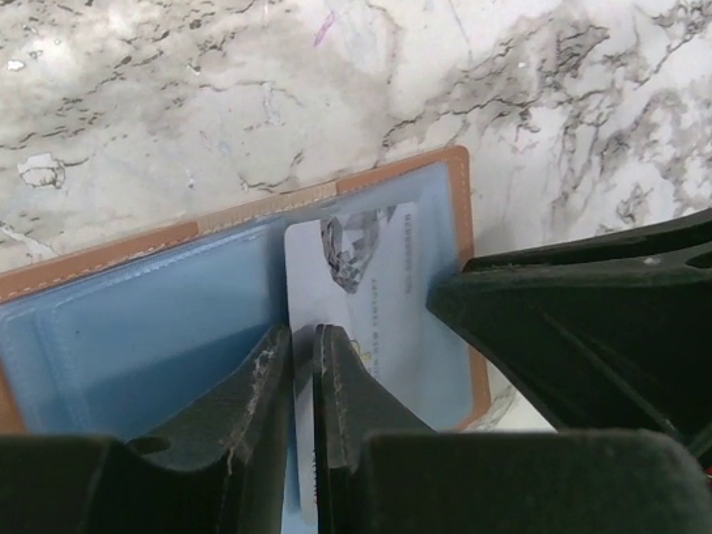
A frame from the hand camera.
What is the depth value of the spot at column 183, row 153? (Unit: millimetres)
About 136 mm.
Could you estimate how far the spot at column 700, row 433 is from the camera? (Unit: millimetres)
That's 133 mm.
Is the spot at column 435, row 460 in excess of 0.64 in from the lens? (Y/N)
Y
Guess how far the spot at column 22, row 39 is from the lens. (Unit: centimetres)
Depth: 11.1 cm.
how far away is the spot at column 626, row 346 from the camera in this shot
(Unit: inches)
Maybe 5.8 in.
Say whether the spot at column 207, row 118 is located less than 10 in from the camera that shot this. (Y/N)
Y
